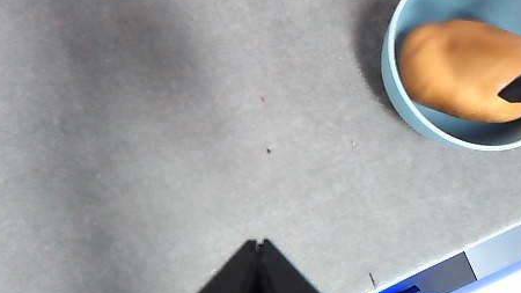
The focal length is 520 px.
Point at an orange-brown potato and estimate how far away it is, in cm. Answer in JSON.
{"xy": [466, 68], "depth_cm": 32.3}
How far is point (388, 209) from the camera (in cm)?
35.8
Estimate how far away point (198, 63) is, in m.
0.356
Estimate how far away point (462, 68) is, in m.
0.324
